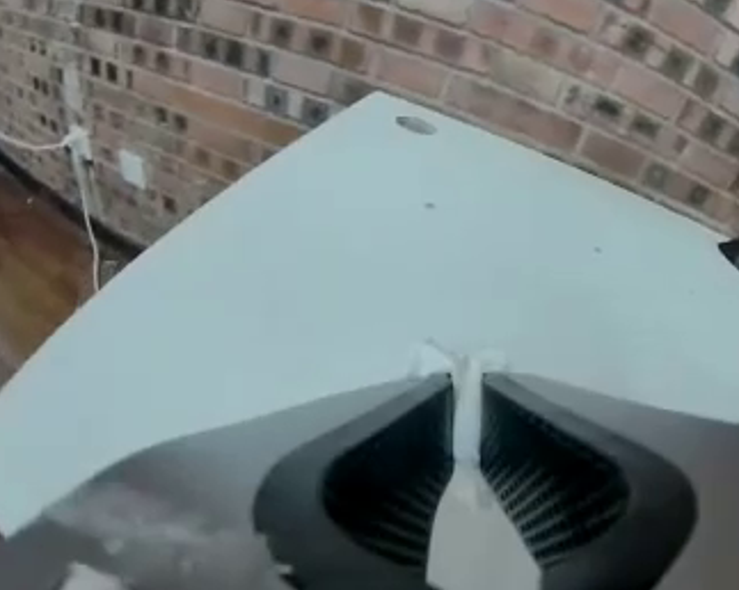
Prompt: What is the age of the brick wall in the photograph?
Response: The photograph cannot show its age.

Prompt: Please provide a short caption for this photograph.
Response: Gripper above a white table beside brickwork

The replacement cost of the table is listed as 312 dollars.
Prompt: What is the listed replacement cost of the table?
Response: The listed replacement cost of the table is 312 dollars.

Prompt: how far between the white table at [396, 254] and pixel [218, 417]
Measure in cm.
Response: 15.6

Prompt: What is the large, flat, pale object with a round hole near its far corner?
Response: It appears to be a white tabletop.

